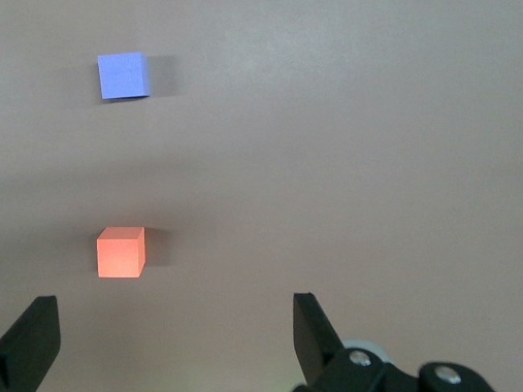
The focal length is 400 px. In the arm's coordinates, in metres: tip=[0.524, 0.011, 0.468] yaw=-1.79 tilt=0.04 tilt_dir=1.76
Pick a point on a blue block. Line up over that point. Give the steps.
Blue block: at (123, 71)
Spot straight below the gripper: (205, 154)
Offset right in the picture ~ -0.110 m
Offset up in the picture ~ 0.125 m
Picture right, in the arm's axes = (cos(yaw), sin(yaw)) = (cos(-1.79), sin(-1.79)) = (-0.217, -0.976)
Picture up, in the arm's axes = (-sin(yaw), cos(yaw)) = (0.976, -0.217)
Move = offset right * picture right + offset up * picture up = -0.110 * (-0.217, -0.976) + 0.125 * (0.976, -0.217) = (0.146, 0.080) m
Target = tip + move = (0.524, 0.011) + (0.146, 0.080) = (0.670, 0.091) m
Length of the move = sqrt(0.146**2 + 0.080**2) = 0.166 m
Already lined up (within 0.02 m)? 0.166 >= 0.02, so no
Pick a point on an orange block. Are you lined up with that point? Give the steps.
Orange block: at (121, 245)
Spot straight below the gripper: (205, 154)
Offset right in the picture ~ -0.125 m
Offset up in the picture ~ -0.125 m
Picture right, in the arm's axes = (cos(yaw), sin(yaw)) = (cos(-1.79), sin(-1.79)) = (-0.217, -0.976)
Picture up, in the arm's axes = (-sin(yaw), cos(yaw)) = (0.976, -0.217)
Move = offset right * picture right + offset up * picture up = -0.125 * (-0.217, -0.976) + (-0.125) * (0.976, -0.217) = (-0.095, 0.149) m
Target = tip + move = (0.524, 0.011) + (-0.095, 0.149) = (0.429, 0.160) m
Length of the move = sqrt((-0.095)**2 + 0.149**2) = 0.177 m
Lined up (within 0.02 m)? 0.177 >= 0.02, so no
